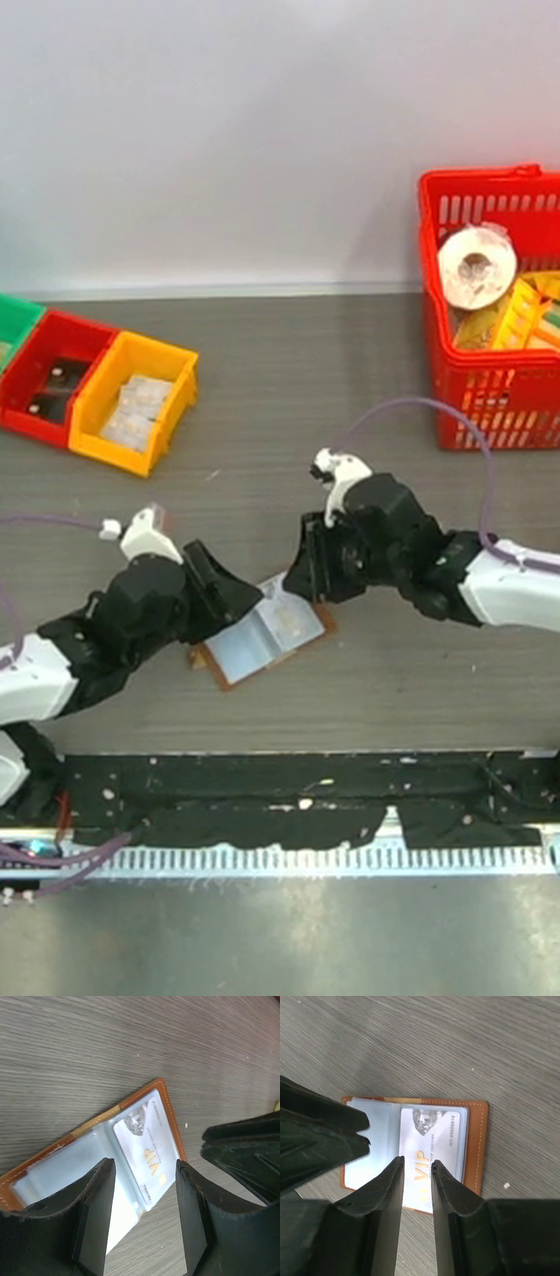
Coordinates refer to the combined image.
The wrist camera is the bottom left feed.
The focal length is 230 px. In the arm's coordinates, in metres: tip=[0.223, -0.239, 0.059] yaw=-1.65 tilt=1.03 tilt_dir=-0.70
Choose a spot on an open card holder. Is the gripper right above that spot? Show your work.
Open card holder: at (100, 1136)
Going straight down, the gripper lands at: (111, 1157)
Gap right in the picture ~ -0.009 m
Gap up in the picture ~ 0.016 m
Picture right, in the arm's axes = (cos(yaw), sin(yaw)) = (cos(-1.65), sin(-1.65)) = (-0.079, -0.997)
Picture up, in the arm's axes = (-sin(yaw), cos(yaw)) = (0.997, -0.079)
Move = gap right * picture right + gap up * picture up = -0.009 * (-0.079, -0.997) + 0.016 * (0.997, -0.079) = (0.017, 0.008) m
Target = tip + move = (0.223, -0.239) + (0.017, 0.008) = (0.240, -0.231) m
Length of the move = sqrt(0.017**2 + 0.008**2) = 0.019 m
Lined up (within 0.02 m)? 0.019 < 0.02, so yes
